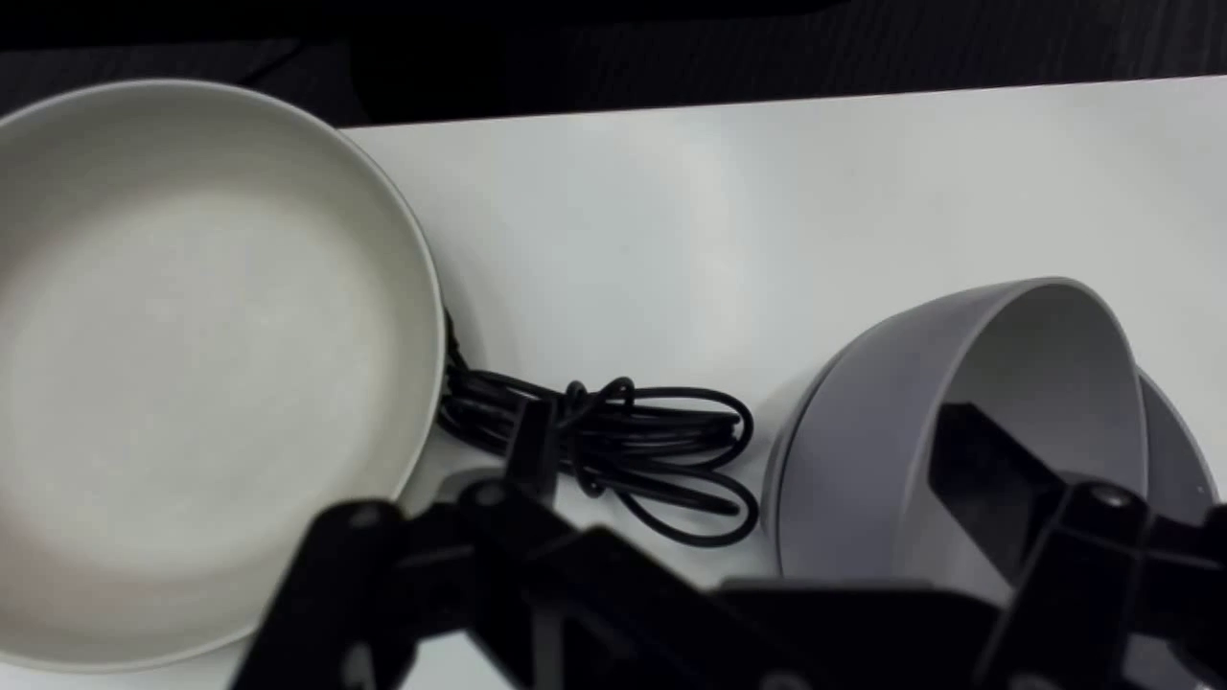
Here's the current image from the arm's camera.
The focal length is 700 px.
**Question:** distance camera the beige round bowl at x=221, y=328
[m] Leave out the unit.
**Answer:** 0.306

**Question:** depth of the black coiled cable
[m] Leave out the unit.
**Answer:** 0.289

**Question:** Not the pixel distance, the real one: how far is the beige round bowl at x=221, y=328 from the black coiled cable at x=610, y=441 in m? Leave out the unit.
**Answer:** 0.176

